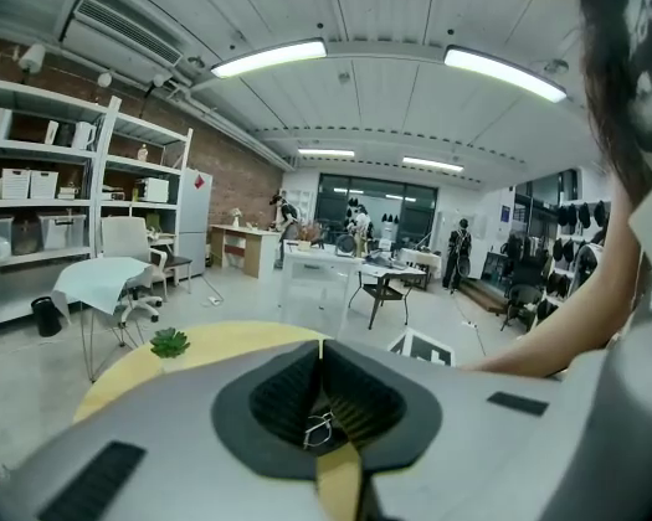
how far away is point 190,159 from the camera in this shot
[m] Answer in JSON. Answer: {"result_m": 2.31}
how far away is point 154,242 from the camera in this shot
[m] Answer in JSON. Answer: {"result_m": 1.60}
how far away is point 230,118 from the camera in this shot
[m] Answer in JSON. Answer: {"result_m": 2.81}
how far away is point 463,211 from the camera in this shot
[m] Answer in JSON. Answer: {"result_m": 4.13}
